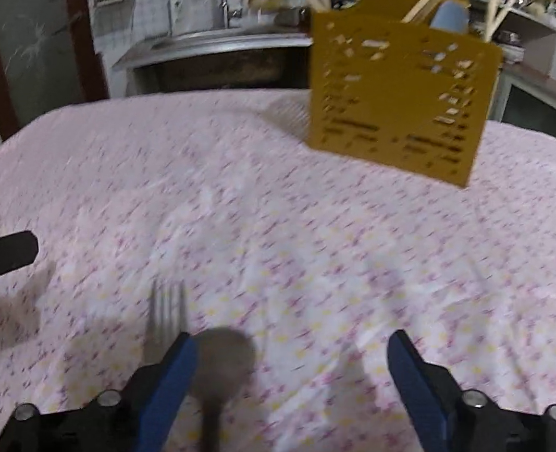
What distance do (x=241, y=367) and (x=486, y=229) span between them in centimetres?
19.7

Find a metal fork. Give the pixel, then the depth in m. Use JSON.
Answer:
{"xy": [168, 316], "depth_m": 0.159}

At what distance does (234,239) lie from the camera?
0.667ft

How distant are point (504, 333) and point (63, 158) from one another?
0.441 meters

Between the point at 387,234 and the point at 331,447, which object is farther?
the point at 387,234

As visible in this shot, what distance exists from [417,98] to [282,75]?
866mm

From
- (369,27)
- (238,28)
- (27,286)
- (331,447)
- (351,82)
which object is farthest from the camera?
(238,28)

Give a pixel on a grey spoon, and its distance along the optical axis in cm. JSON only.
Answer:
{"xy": [222, 363], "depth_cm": 13.9}

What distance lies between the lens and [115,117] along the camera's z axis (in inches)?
15.65

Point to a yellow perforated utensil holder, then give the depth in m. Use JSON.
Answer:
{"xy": [399, 107], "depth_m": 0.238}

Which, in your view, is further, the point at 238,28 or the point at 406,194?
the point at 238,28

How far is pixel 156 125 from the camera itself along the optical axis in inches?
13.88

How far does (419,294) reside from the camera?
16.5cm

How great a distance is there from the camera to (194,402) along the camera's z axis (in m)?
0.123

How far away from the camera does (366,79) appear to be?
0.235 m

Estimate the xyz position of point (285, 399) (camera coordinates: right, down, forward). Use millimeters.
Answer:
(3, 75, 125)

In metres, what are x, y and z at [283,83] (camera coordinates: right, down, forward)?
(0.016, -0.482, 1.008)

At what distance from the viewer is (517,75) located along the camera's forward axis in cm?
98.5

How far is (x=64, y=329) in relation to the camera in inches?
5.89

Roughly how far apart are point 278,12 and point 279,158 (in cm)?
130.9
